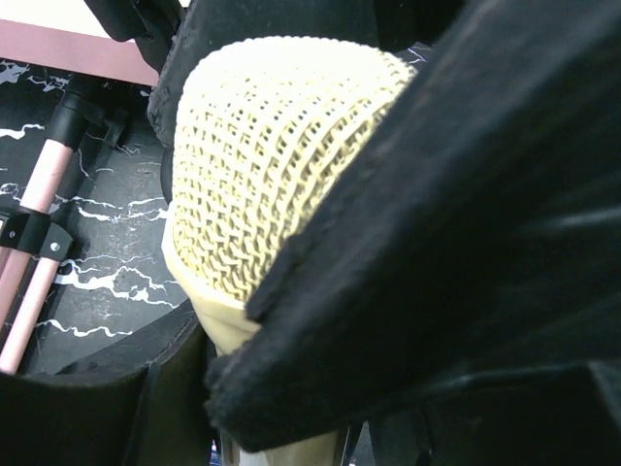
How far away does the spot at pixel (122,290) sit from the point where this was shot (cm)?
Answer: It's about 31.5 centimeters away.
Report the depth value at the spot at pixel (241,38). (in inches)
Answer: Roughly 4.0 inches.
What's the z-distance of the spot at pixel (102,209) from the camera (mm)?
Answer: The depth is 328 millimeters.
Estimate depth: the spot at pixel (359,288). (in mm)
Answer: It's roughly 37 millimeters from the lens.
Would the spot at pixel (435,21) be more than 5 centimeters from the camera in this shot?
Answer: Yes
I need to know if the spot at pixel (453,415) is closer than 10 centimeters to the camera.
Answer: Yes
